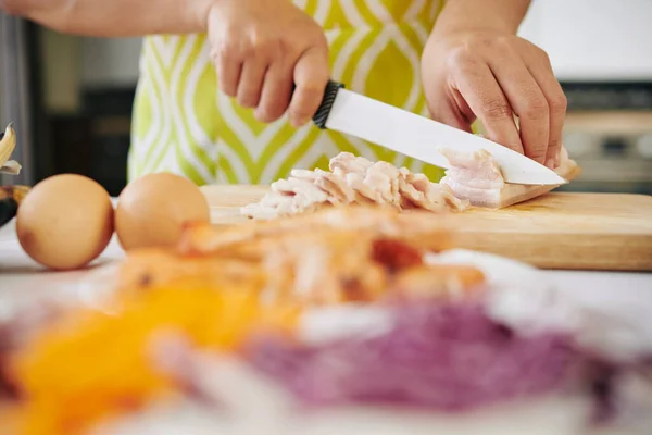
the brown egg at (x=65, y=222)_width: 1.8 inches.
